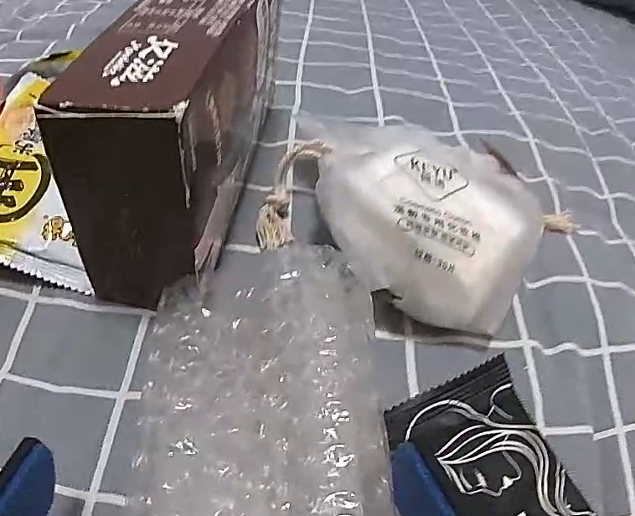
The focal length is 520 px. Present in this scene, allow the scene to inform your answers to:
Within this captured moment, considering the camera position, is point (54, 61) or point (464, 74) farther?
point (464, 74)

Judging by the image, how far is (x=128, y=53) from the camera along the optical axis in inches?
5.50

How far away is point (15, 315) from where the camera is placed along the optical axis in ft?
0.57

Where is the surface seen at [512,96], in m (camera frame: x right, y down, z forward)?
(0.146, -0.120, 0.351)

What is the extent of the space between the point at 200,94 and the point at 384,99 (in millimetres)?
201

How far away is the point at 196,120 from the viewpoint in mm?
136

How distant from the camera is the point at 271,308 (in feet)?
0.49

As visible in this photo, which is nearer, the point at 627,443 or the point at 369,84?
the point at 627,443

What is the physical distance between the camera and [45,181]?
0.20 meters

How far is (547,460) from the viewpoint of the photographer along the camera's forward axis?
156 millimetres

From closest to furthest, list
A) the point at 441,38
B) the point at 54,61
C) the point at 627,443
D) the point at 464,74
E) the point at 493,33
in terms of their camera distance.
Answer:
the point at 627,443 → the point at 54,61 → the point at 464,74 → the point at 441,38 → the point at 493,33

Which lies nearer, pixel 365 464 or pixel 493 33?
pixel 365 464

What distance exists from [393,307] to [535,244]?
0.223 ft

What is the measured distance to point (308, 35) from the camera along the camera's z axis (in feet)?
1.27

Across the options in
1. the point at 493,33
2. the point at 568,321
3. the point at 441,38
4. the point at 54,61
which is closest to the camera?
the point at 568,321

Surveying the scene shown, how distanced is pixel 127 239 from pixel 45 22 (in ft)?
1.19

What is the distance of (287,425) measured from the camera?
0.410ft

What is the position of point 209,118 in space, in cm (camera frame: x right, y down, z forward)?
(-3.1, -4.2, 14.8)

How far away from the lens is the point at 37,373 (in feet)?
0.52

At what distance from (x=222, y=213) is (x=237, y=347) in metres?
0.06

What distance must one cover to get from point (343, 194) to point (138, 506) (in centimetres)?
12.7

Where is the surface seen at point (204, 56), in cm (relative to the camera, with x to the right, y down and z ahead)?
(-3.1, -5.9, 14.0)

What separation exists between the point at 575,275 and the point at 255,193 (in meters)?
0.16
